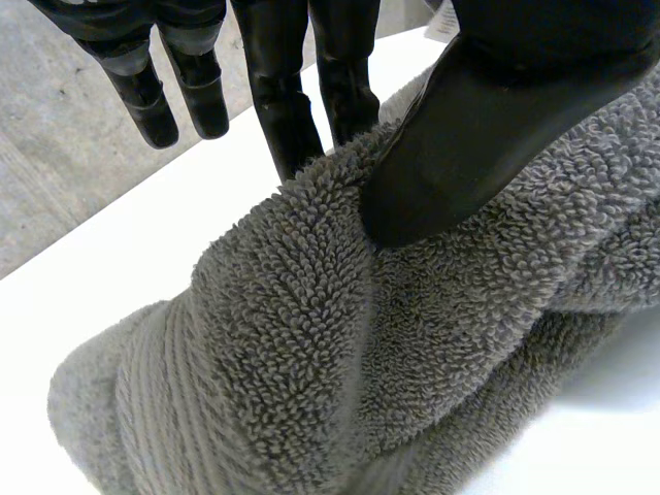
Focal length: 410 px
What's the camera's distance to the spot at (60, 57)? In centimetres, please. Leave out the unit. 53.6
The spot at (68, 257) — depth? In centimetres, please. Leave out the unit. 47.5
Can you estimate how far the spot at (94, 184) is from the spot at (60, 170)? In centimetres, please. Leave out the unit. 4.5
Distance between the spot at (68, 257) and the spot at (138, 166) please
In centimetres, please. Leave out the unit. 20.7
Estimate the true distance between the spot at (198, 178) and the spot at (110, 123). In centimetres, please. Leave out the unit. 19.0
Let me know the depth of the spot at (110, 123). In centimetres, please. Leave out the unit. 59.1
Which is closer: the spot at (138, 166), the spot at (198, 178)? spot at (198, 178)
